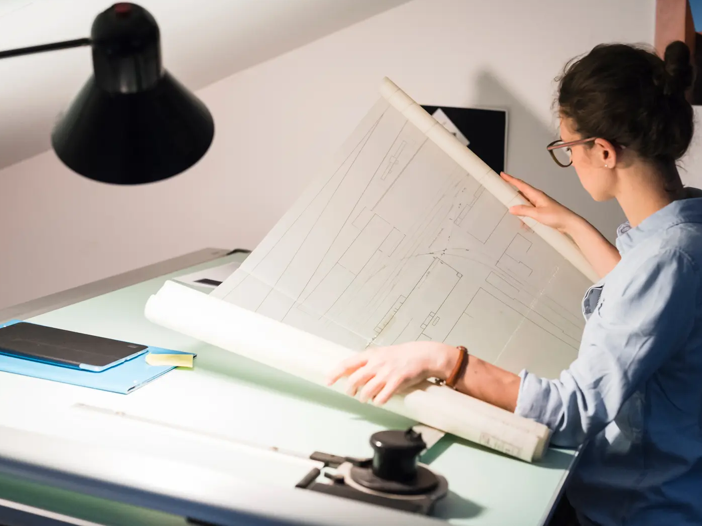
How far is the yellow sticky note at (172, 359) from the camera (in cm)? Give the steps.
Edges: (145, 360), (193, 361)
True span ≈ 7.8 cm
Span in pixels = √((193 − 145)² + (361 − 360)²) = 48 px
Focal length ≈ 810 px
Depth = focal length × true span ÷ span in pixels = 810 × 7.8 ÷ 48 = 131.6 cm
